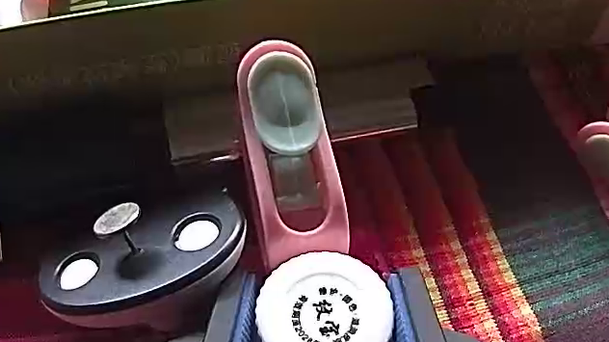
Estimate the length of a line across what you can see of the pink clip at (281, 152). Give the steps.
Real size ≈ 1.9 cm
Edges: (243, 161), (330, 141)
Size in the image = √((330 - 243)² + (161 - 141)²) = 89 px
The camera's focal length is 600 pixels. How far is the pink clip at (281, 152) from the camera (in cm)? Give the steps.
Distance = focal length × real size / size in the image = 600 × 1.9 / 89 = 12.8 cm
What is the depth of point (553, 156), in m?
0.164
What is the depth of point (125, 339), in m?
0.119
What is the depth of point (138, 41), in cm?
13.4
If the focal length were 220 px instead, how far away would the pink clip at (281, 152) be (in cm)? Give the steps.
Distance = focal length × real size / size in the image = 220 × 1.9 / 89 = 4.7 cm
